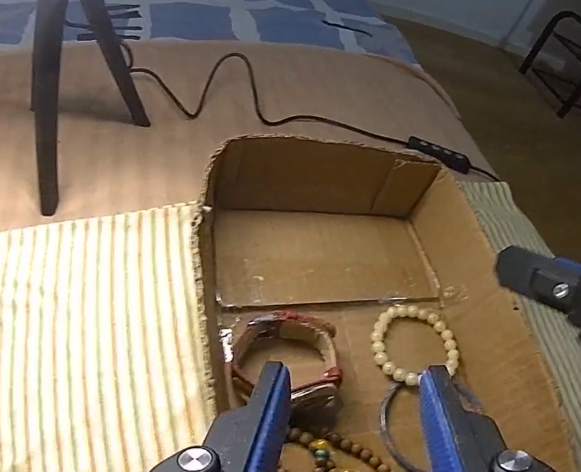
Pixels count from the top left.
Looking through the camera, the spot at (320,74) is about 0.476 m away.
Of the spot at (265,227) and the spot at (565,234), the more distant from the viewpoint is the spot at (565,234).
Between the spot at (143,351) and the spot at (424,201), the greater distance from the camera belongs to the spot at (424,201).
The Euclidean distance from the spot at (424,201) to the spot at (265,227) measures 0.122 m.
